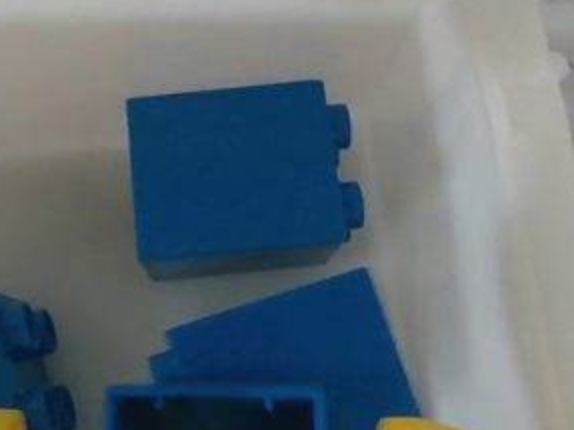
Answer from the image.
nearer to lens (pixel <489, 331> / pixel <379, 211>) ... Pixel <489, 331>
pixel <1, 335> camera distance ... 5.5 inches
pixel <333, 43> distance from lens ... 5.2 inches
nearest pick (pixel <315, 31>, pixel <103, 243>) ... Pixel <315, 31>
